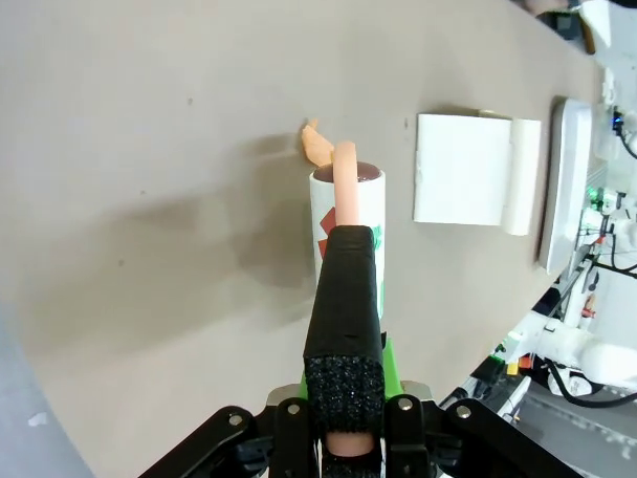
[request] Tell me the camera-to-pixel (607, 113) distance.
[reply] 161.1 cm
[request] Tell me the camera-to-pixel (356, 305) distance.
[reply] 11.0 cm
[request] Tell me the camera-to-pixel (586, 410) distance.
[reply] 283.4 cm
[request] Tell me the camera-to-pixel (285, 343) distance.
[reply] 29.2 cm
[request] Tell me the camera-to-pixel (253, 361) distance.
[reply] 27.5 cm
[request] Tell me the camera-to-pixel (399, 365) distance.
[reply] 41.9 cm
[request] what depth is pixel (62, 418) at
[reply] 18.4 cm
